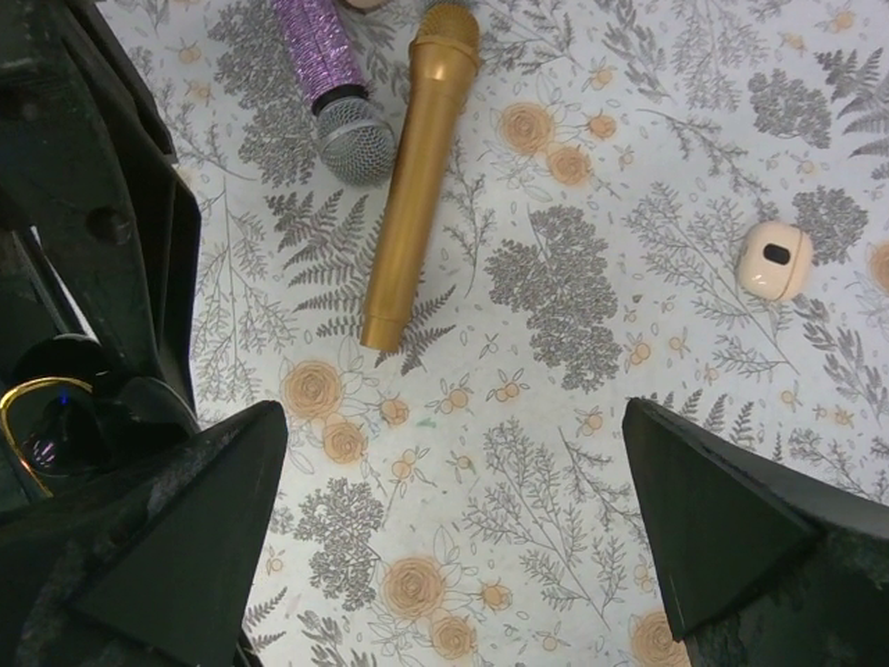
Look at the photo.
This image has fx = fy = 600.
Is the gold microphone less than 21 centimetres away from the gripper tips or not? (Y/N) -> N
